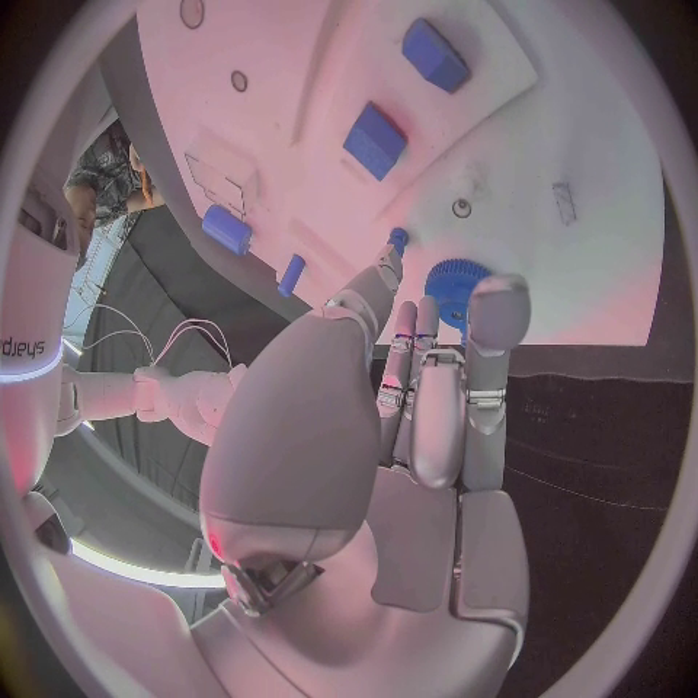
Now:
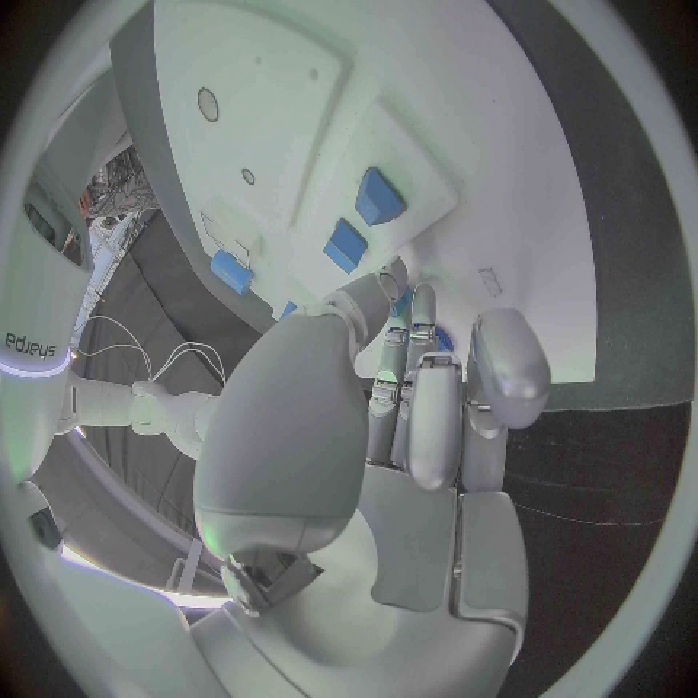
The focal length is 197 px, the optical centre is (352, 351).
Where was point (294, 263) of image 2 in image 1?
[299, 197]
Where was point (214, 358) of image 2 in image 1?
[217, 335]
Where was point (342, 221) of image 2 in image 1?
[370, 106]
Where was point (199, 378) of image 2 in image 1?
[203, 357]
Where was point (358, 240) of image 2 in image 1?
[394, 133]
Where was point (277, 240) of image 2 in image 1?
[277, 168]
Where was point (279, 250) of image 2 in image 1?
[281, 183]
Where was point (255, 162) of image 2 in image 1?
[248, 57]
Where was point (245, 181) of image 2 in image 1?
[235, 89]
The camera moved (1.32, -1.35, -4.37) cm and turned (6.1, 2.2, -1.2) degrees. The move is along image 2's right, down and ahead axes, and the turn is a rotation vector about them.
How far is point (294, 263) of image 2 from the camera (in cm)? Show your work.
Same point in image 1: (299, 197)
Lens distortion: too large to triangulate
Depth ≈ 19.2 cm
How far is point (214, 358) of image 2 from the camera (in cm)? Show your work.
Same point in image 1: (217, 335)
Lens distortion: too large to triangulate
Depth ≈ 103.1 cm
